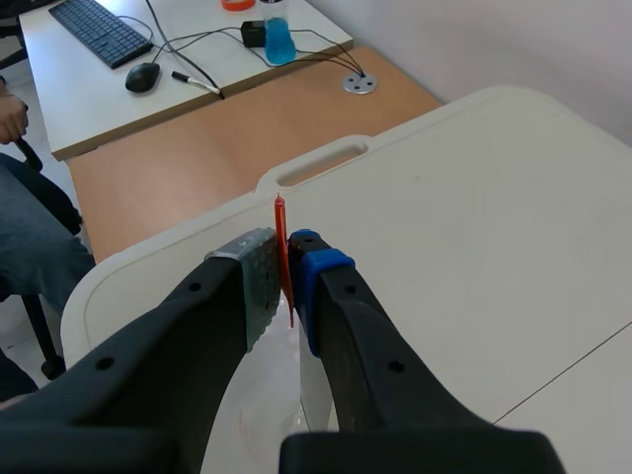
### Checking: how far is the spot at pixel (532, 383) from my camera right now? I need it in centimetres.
27.0

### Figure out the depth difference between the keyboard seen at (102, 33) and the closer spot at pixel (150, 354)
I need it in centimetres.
89.2

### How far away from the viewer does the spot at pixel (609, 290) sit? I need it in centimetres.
30.5

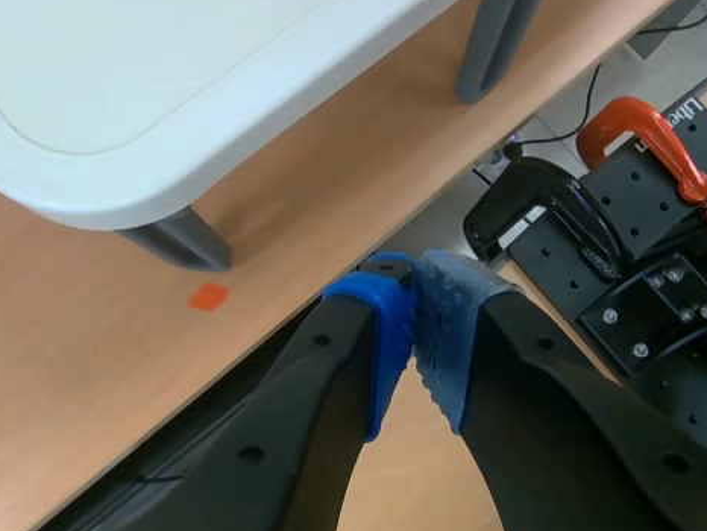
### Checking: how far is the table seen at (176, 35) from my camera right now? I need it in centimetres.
23.6

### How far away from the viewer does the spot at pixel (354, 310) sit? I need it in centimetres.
10.5

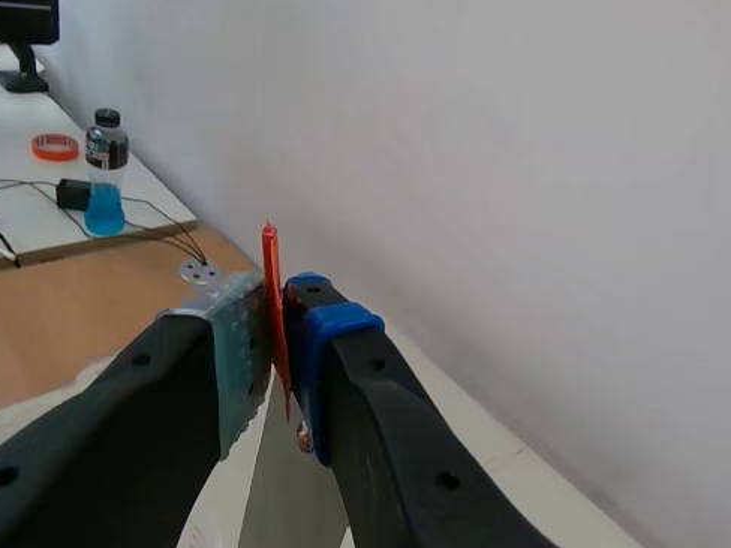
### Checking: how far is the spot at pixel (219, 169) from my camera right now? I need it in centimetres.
109.9

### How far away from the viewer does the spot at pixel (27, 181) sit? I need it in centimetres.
109.8

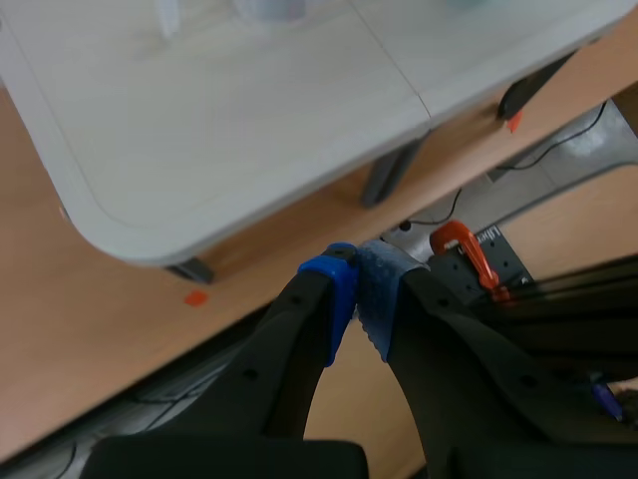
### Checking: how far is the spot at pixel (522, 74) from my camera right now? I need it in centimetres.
33.7

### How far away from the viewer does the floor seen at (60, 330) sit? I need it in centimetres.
47.3

